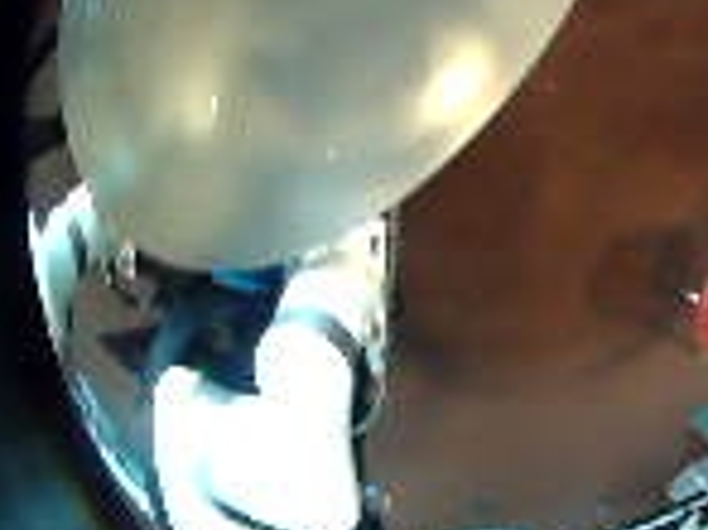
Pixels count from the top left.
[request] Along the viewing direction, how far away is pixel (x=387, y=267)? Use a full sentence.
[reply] Pixel (x=387, y=267) appears at a camera distance of 53.9 centimetres.
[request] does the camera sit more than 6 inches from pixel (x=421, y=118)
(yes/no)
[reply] Yes
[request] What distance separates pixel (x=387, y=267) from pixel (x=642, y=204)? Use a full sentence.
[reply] As the crow flies, pixel (x=387, y=267) to pixel (x=642, y=204) is 104.3 centimetres.
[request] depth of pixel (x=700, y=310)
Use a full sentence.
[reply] Pixel (x=700, y=310) has a depth from the camera of 76.1 centimetres.
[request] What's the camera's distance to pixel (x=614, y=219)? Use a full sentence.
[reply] The estimated depth of pixel (x=614, y=219) from the camera is 107.0 centimetres.
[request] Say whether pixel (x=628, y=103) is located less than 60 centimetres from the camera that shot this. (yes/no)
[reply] No
